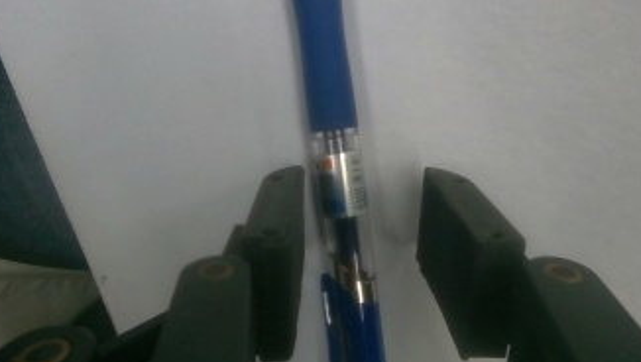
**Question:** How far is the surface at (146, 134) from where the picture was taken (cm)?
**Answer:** Depth: 11.0 cm.

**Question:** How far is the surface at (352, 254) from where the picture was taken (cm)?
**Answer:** Depth: 10.7 cm.

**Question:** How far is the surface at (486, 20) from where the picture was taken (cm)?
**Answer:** Depth: 10.6 cm.

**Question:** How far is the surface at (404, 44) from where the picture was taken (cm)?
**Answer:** Depth: 10.7 cm.

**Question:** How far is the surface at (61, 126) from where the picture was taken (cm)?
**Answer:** Depth: 11.0 cm.

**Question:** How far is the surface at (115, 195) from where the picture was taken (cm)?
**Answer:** Depth: 11.3 cm.

